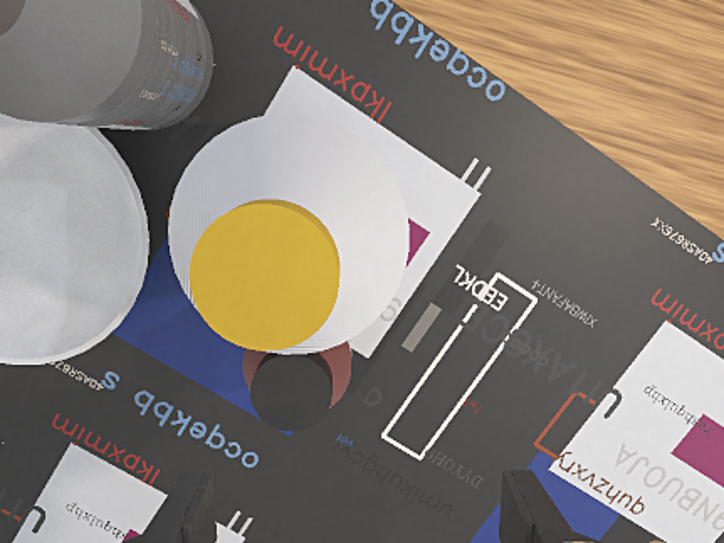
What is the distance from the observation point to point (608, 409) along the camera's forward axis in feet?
1.125

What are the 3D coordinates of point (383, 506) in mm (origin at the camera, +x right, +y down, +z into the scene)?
(12, 129, 351)

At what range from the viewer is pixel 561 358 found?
33.7 cm

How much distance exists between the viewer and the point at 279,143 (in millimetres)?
170

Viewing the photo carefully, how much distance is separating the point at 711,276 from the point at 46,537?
0.377m

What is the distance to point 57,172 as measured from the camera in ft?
1.020

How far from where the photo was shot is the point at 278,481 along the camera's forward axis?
1.137ft

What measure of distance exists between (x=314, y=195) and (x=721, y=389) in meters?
0.285

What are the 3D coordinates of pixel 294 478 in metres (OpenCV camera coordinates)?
(-0.036, 0.112, 0.346)

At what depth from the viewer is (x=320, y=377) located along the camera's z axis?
23.6 centimetres

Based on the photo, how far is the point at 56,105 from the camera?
0.200 m

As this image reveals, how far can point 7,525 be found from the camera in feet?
1.142
